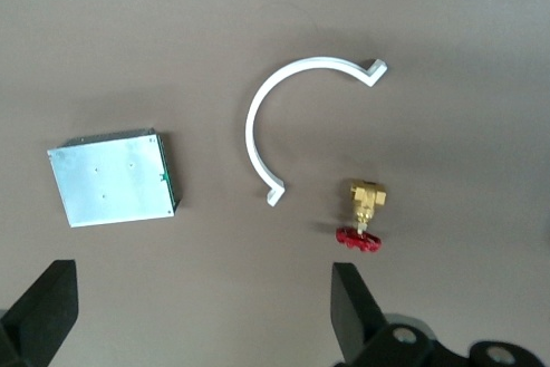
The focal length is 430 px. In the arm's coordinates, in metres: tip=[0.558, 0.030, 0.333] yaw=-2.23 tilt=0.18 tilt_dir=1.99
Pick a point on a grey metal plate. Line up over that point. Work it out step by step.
Grey metal plate: at (113, 177)
Going straight down, the gripper lands at: (247, 103)
Offset right in the picture ≈ -0.151 m
Offset up in the picture ≈ -0.078 m
Picture right, in the arm's axes = (cos(yaw), sin(yaw)) = (cos(-2.23), sin(-2.23)) = (-0.612, -0.790)
Picture up, in the arm's axes = (-sin(yaw), cos(yaw)) = (0.790, -0.612)
Move = offset right × picture right + offset up × picture up = -0.151 × (-0.612, -0.790) + (-0.078) × (0.790, -0.612) = (0.031, 0.167) m
Target = tip + move = (0.558, 0.030) + (0.031, 0.167) = (0.589, 0.197) m
Length of the move = √(0.031² + 0.167²) = 0.170 m
Lined up already (within 0.02 m)? 0.170 ≥ 0.02, so no
